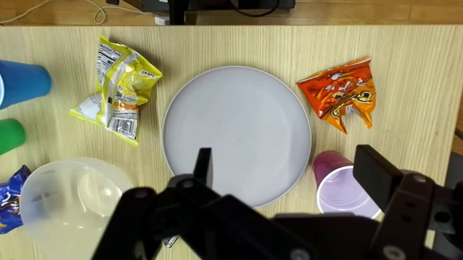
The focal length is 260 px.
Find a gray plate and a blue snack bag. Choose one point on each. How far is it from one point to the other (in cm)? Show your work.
Gray plate: at (235, 126), depth ≈ 47.4 cm
Blue snack bag: at (11, 206), depth ≈ 49.9 cm
Gap across the image ≈ 44.9 cm
Depth gap = 49.9 − 47.4 = 2.5 cm
Total distance = √(gap across the image² + depth gap²) = √(44.9² + 2.5²) = 45.0 cm
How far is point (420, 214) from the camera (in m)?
0.083
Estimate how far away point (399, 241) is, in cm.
7.2
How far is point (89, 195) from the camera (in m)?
0.534
